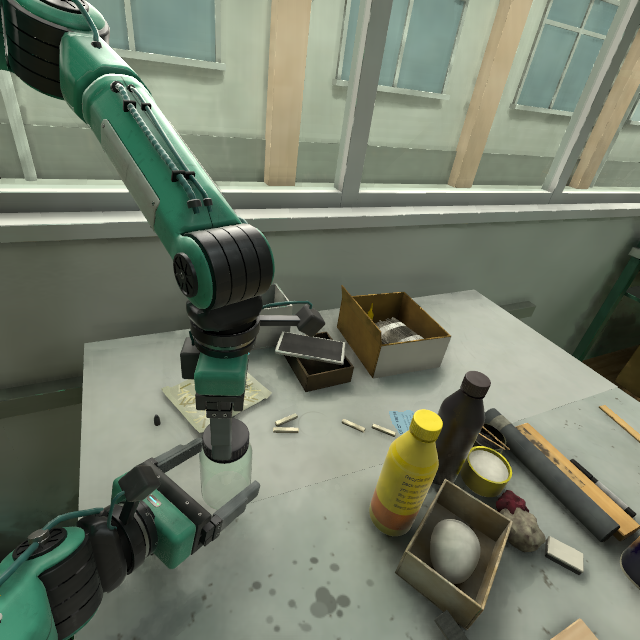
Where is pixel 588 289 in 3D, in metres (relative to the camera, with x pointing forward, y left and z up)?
(1.697, -1.164, 0.132)

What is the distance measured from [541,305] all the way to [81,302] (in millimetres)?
1610

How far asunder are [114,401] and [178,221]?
0.449m

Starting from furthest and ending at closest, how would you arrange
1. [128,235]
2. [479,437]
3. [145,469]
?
[128,235], [479,437], [145,469]

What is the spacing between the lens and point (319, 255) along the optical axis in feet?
3.292

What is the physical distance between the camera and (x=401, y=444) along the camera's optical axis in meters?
0.470

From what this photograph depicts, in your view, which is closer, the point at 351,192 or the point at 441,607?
the point at 441,607

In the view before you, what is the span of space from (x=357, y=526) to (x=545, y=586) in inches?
9.74

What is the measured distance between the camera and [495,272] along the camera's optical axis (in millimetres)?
1353

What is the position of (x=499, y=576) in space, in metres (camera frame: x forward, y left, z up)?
(0.505, -0.232, -0.331)

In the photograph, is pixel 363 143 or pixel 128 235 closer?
pixel 128 235

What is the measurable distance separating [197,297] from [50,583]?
26.2 centimetres

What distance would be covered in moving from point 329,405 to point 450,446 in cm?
23.6

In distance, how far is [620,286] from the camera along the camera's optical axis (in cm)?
165.5

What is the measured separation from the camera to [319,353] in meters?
0.771

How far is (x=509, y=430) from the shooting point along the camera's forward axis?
0.680 m

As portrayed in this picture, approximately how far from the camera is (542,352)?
96.6cm

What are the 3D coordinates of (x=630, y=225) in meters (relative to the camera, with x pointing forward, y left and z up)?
(1.559, -1.237, 0.377)

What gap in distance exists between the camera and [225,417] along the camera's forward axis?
40.2 centimetres

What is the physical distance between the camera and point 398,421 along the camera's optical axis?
71.0 centimetres

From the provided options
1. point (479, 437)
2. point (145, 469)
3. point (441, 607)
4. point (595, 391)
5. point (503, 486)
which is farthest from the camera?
point (595, 391)

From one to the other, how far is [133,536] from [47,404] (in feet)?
2.094

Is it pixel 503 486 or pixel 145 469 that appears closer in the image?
pixel 145 469
